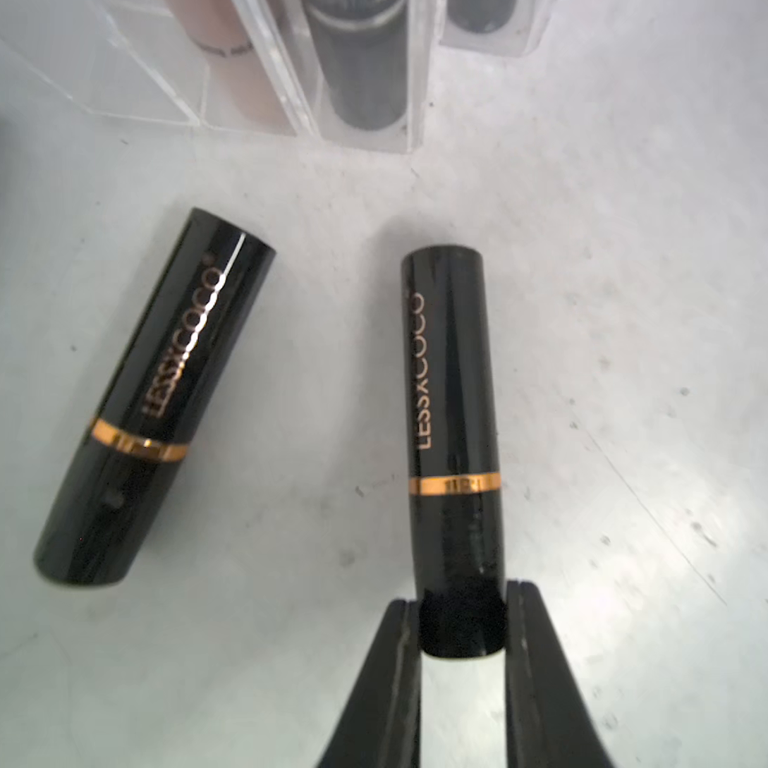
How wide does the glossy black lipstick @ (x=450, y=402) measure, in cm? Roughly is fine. I'd put it at 2 centimetres.
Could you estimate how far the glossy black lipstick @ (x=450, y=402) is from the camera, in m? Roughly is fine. The glossy black lipstick @ (x=450, y=402) sits about 0.10 metres away.
